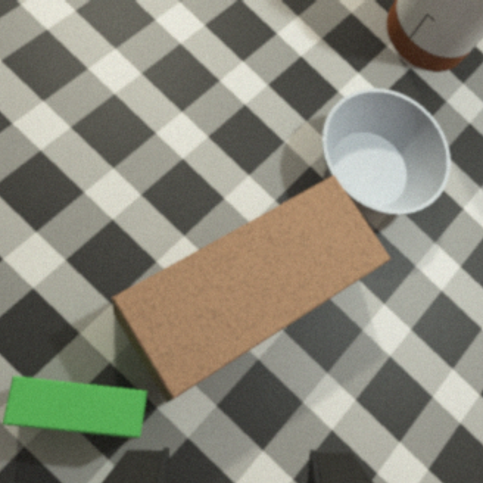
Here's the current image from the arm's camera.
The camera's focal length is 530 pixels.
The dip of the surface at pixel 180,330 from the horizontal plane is 0°.
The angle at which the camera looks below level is 68°.
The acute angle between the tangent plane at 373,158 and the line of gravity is 90°.
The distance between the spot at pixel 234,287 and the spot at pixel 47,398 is 9 cm.
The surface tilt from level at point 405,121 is 64°.
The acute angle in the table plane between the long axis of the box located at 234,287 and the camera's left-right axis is 33°.
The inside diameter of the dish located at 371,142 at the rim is 7 cm.
